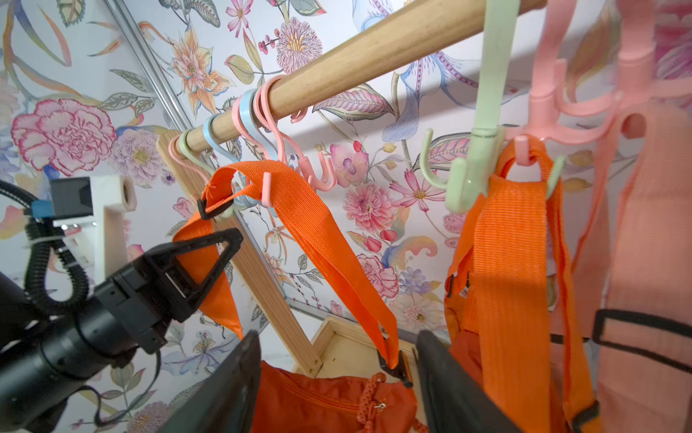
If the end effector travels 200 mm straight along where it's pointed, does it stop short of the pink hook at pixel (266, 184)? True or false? false
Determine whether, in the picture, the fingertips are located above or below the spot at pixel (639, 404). In the picture, the fingertips are above the spot at pixel (639, 404).
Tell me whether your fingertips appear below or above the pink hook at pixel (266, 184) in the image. In the image, the fingertips are below the pink hook at pixel (266, 184).
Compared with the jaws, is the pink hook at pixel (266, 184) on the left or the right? Confirmed: left.
